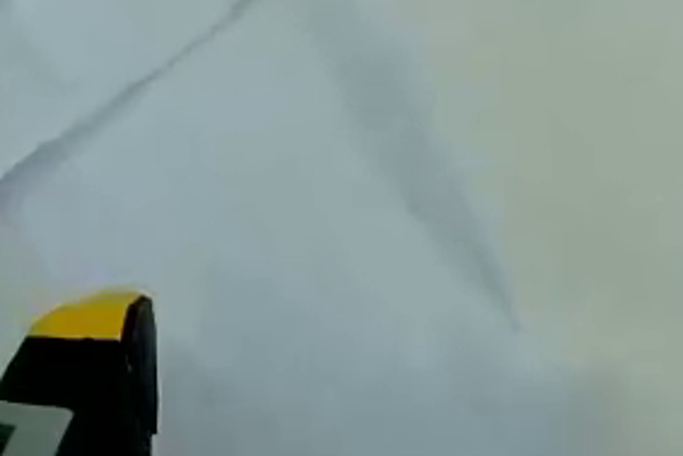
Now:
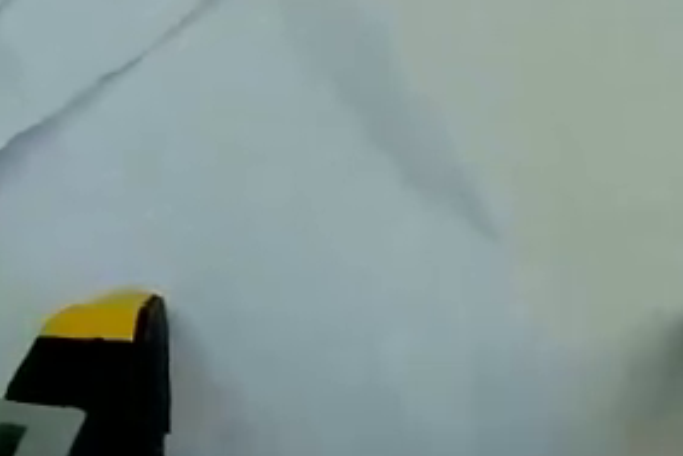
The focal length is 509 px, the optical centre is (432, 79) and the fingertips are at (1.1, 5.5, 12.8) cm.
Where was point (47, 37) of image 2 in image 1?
[62, 29]
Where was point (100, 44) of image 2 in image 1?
[120, 48]
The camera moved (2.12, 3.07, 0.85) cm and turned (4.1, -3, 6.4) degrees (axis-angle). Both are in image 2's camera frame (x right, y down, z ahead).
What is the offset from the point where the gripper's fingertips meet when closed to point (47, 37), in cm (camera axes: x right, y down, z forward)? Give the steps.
Match in image 1: (62, 29)
Lens distortion: too large to triangulate
Estimated depth ≈ 19.7 cm
Right of the camera ≈ -19.0 cm
Down from the camera ≈ -2.1 cm
Offset = (right, down, depth) − fingertips = (-19.0, -2.1, 19.7) − (1.1, 5.5, 12.8) = (-20.1, -7.6, 6.9) cm
Between the fingers? no
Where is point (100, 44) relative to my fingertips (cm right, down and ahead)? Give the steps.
Match in image 1: (120, 48)
Lens distortion: too large to triangulate
Estimated depth ≈ 19.2 cm
Right of the camera ≈ -14.9 cm
Down from the camera ≈ -1.5 cm
Offset = (right, down, depth) − fingertips = (-14.9, -1.5, 19.2) − (1.1, 5.5, 12.8) = (-16.0, -7.0, 6.4) cm
Between the fingers? no
